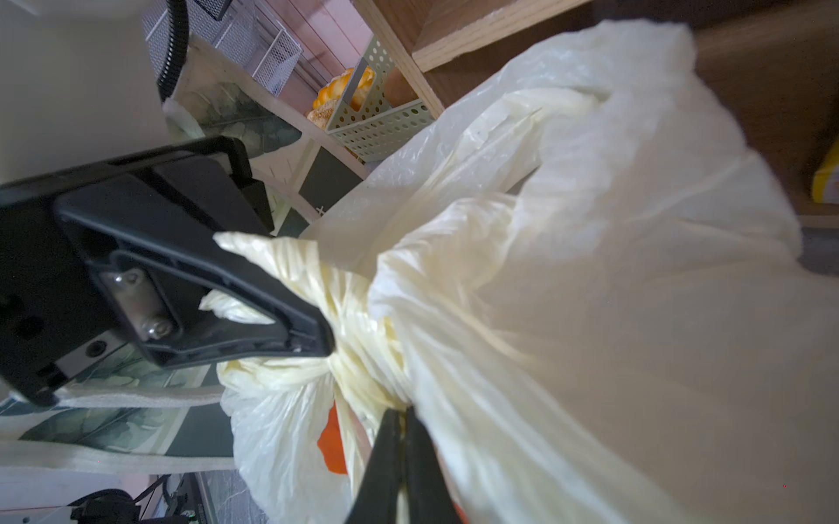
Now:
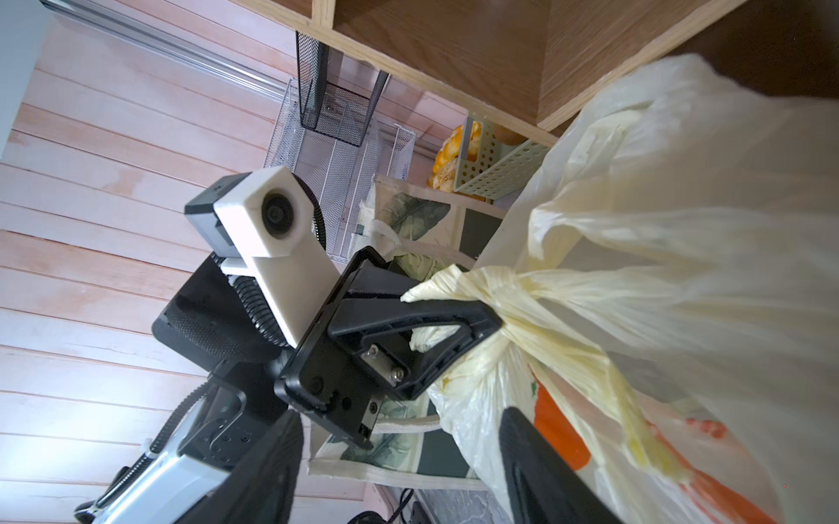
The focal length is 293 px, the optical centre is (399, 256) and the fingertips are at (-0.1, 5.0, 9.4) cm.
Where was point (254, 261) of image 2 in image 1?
out of view
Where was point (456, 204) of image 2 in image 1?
[309, 136]
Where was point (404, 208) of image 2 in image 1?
[233, 109]
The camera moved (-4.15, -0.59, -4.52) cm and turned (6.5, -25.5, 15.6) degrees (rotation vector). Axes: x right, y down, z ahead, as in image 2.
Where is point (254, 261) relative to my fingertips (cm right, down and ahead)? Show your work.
Same point in image 1: out of view, so can't triangulate
Depth ≈ 13.3 cm
Right of the camera = (x - centre x) × depth / focal length = (254 - 399) × 13.3 / 293 = -6.6 cm
Down from the camera = (y - centre y) × depth / focal length = (261 - 256) × 13.3 / 293 = 0.2 cm
Offset = (right, down, depth) - fingertips = (-6.6, 0.2, 13.3) - (-0.1, 5.0, 9.4) = (-6.5, -4.8, 3.9) cm
Between the fingers? no
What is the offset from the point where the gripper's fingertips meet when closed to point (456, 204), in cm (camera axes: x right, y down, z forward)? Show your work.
Same point in image 1: (309, 136)
Lens distortion: small
With the camera's turn undone = (309, 136) rotated by (-6.5, 25.5, -15.6) degrees = (420, 187)
Parallax in x = 420 - 456 = -36 px
Pixels from centre = 420 - 399 = 21 px
Depth = (focal length × move right - pixels from centre × move ahead) / parallax = (293 × (-4.15) - 21 × (-4.52)) / (-36) = (-1215.95 - (-94.92)) / (-36) = -1121.03 / (-36) = 31.1 cm
Right of the camera ≈ 6.0 cm
Down from the camera ≈ -5.2 cm
Offset = (right, down, depth) - fingertips = (6.0, -5.2, 31.1) - (-0.1, 5.0, 9.4) = (6.1, -10.2, 21.7) cm
Between the fingers? no
